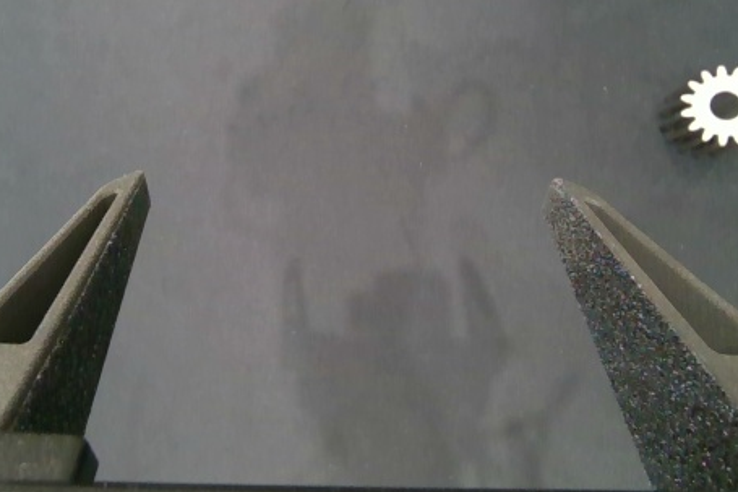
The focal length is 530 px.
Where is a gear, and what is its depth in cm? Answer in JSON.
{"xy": [722, 83], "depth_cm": 27.2}
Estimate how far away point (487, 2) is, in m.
0.32
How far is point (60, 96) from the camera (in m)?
0.36
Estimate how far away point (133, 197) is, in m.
0.11
